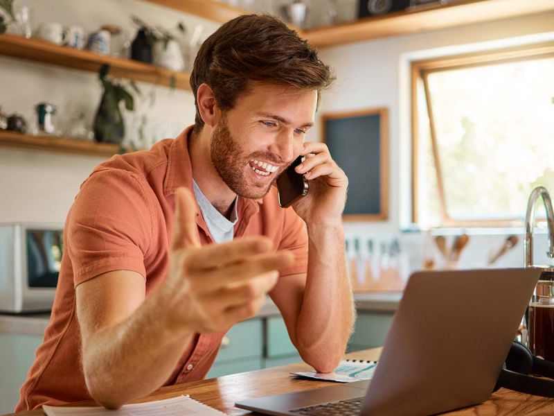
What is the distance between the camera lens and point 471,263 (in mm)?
3996

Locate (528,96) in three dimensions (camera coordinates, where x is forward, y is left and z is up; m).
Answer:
(4.11, -1.52, 0.67)

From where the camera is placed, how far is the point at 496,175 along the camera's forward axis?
13.9ft

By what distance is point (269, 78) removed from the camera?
151 cm

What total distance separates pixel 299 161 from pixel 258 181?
208mm

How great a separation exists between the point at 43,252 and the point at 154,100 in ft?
4.35

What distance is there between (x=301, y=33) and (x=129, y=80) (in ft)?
4.20

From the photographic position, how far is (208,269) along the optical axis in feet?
2.52

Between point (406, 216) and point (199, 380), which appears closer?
point (199, 380)

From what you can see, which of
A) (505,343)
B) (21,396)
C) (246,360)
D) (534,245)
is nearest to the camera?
(505,343)

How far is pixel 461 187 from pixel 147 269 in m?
3.26

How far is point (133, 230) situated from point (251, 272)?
623 mm

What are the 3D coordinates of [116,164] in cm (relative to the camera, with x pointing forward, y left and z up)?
(146, 35, 9)

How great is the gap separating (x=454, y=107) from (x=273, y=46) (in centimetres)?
309

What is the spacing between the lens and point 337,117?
182 inches

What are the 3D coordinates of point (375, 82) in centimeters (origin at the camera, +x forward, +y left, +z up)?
(443, -64, 82)

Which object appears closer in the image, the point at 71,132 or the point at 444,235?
the point at 71,132

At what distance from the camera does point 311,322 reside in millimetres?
1634

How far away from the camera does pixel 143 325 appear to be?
2.97 feet

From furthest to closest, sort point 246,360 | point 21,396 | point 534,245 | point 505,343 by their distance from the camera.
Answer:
point 534,245 > point 246,360 > point 21,396 > point 505,343

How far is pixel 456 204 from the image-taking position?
438 cm

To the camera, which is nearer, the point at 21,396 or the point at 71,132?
the point at 21,396

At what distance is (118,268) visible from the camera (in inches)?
48.1
